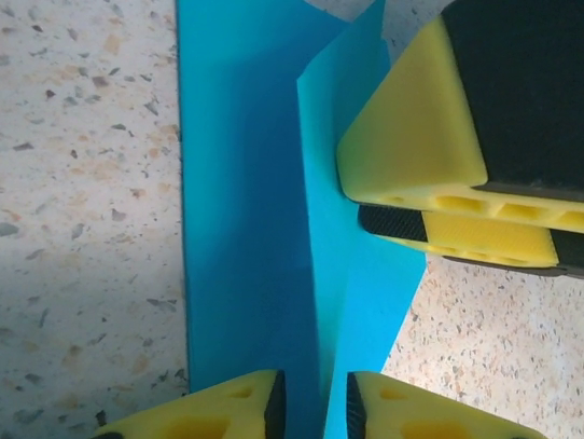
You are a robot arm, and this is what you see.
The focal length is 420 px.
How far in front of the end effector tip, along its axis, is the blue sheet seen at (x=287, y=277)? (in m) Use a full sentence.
Only counting the approach direction, the blue sheet seen at (x=287, y=277) is forward of the fingertip plane by 0.032 meters.

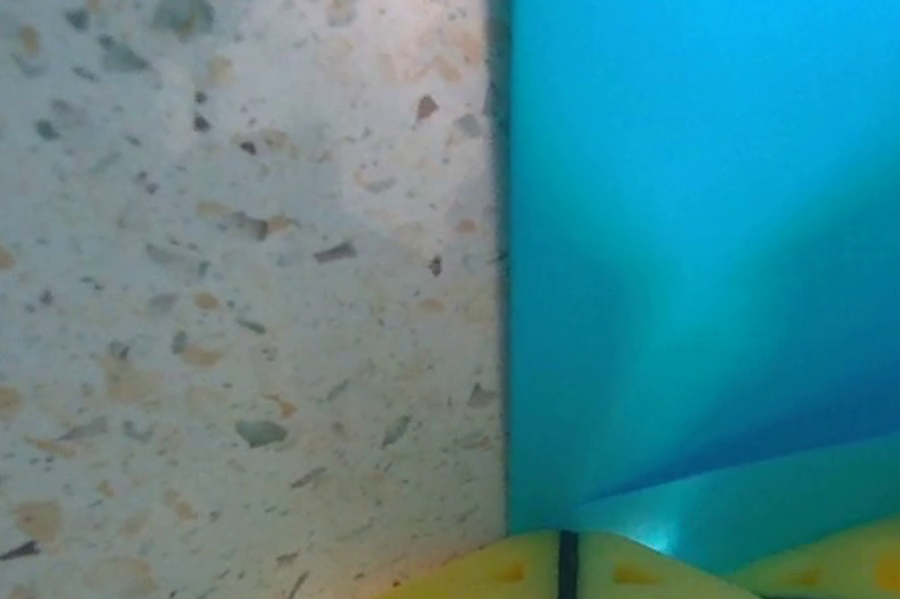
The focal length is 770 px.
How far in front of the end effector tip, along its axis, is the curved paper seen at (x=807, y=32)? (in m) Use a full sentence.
Only counting the approach direction, the curved paper seen at (x=807, y=32) is forward of the fingertip plane by 0.018 meters.

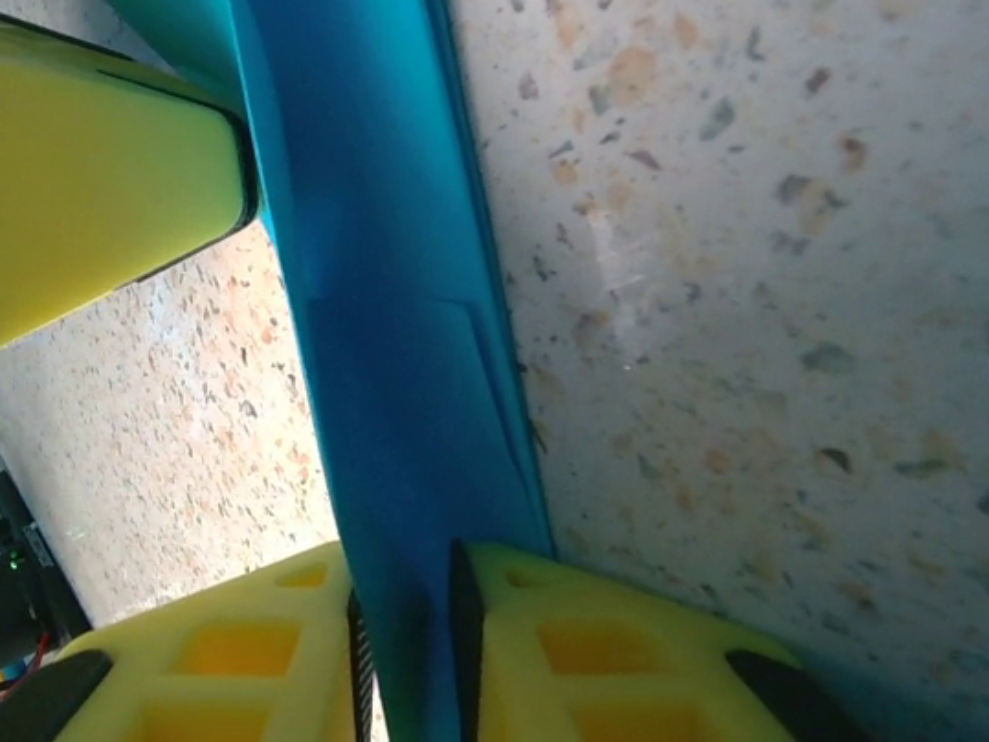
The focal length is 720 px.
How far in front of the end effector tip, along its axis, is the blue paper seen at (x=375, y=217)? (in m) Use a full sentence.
Only counting the approach direction, the blue paper seen at (x=375, y=217) is forward of the fingertip plane by 0.015 meters.

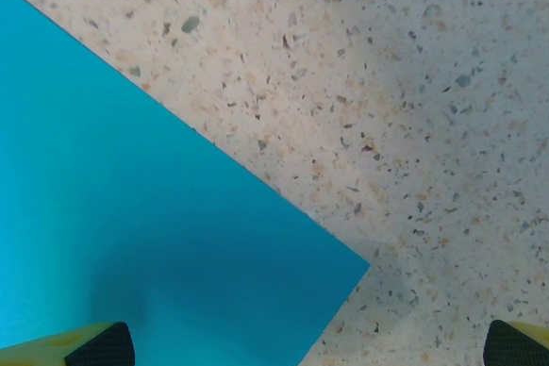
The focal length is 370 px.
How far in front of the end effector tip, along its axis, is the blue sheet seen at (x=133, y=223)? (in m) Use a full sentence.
Only counting the approach direction, the blue sheet seen at (x=133, y=223) is forward of the fingertip plane by 0.021 meters.

